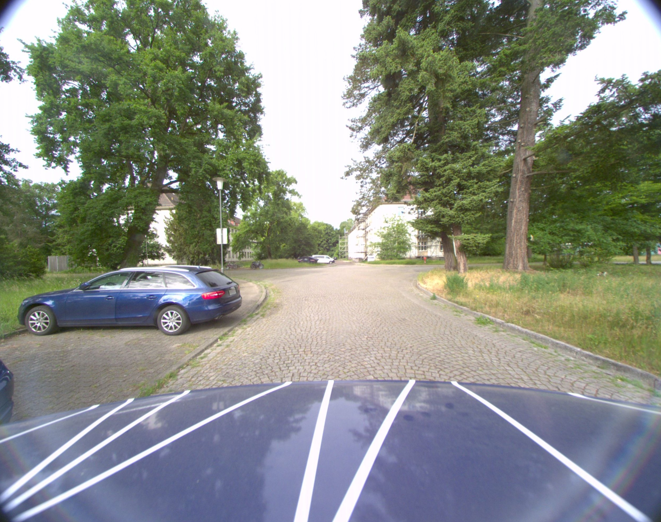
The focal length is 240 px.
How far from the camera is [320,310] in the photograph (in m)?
7.56

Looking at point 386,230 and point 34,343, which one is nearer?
point 34,343

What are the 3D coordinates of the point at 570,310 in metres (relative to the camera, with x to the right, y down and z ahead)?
(5.14, 1.06, 5.11)

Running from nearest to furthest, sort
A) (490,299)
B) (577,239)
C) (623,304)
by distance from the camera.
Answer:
(623,304) < (490,299) < (577,239)

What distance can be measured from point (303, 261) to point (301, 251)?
27.5 meters

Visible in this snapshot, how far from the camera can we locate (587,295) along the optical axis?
6.88 meters

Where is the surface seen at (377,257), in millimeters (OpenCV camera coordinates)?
(8877, -720, 44846)

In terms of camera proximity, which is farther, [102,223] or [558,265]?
[102,223]

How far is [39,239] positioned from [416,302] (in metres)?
89.7

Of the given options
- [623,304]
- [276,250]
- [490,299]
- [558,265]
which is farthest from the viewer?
[276,250]

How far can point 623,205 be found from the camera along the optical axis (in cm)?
1801

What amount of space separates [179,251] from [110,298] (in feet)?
122

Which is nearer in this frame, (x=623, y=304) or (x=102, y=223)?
(x=623, y=304)

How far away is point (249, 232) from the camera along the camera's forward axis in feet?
172

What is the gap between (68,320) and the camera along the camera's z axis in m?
4.98

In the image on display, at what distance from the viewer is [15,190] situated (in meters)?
11.5

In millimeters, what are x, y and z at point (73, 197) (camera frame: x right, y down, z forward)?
(-21394, -5275, 20054)

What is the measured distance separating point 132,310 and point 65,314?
1.41 metres

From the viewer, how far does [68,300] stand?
16.7 ft

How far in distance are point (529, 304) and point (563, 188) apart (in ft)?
35.1

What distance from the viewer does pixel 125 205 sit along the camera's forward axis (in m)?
16.4

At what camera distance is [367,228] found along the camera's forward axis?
199 ft

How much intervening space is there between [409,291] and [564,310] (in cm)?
601
